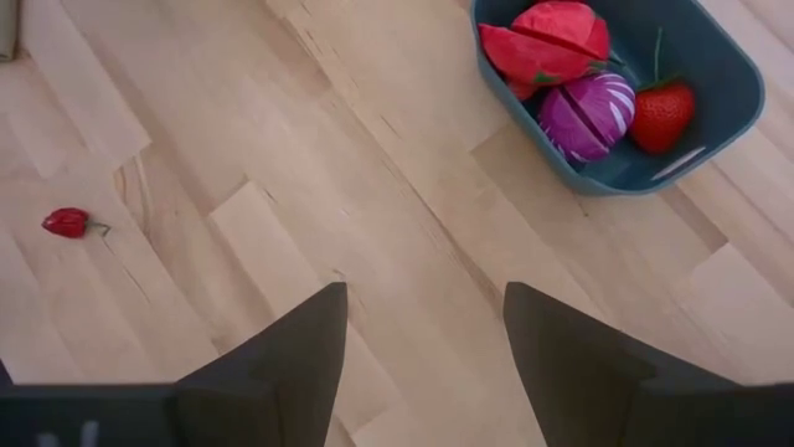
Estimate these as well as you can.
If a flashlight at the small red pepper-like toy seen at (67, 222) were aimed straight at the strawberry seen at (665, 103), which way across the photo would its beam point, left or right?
Right.
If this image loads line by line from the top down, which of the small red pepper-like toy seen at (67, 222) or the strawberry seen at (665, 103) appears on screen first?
The strawberry.
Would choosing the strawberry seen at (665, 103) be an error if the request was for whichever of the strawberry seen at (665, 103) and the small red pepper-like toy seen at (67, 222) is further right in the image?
No.
